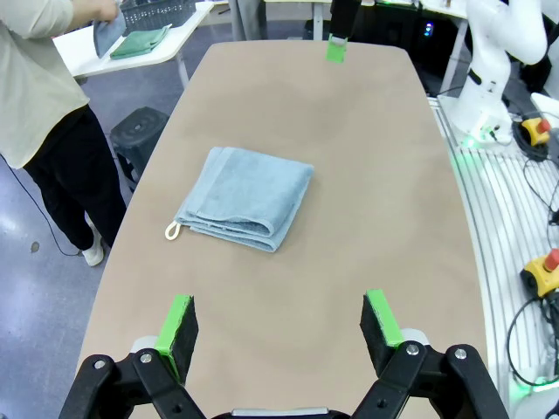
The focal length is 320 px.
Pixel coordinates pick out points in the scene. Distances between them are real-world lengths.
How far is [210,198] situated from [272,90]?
0.333 m

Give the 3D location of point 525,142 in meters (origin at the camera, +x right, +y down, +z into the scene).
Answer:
(0.770, -0.229, 0.757)

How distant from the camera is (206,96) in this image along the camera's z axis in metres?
0.708

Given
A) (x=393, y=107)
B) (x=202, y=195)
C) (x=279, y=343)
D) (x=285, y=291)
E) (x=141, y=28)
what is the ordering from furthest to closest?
(x=141, y=28)
(x=393, y=107)
(x=202, y=195)
(x=285, y=291)
(x=279, y=343)

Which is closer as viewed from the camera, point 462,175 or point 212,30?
point 462,175

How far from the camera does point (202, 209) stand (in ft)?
1.688

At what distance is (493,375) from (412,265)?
30.7 cm

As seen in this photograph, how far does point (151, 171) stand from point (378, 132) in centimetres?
45.8

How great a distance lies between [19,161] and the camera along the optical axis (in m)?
0.693

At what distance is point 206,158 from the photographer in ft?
1.923

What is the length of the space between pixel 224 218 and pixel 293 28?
302.0cm

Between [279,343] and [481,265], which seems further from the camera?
[481,265]

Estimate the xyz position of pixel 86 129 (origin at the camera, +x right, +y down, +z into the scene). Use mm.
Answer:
(-581, -261, 811)

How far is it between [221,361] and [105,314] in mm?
199

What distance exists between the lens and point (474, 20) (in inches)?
22.56

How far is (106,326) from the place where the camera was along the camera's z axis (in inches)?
16.15

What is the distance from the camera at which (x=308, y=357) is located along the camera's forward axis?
0.380 m

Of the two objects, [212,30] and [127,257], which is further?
[212,30]

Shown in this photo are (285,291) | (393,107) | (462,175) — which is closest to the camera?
(285,291)

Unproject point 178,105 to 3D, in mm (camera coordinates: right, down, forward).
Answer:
(-237, -264, 698)

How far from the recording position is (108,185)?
0.981 meters

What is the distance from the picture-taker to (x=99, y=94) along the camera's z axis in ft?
7.843

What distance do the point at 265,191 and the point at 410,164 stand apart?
0.276m
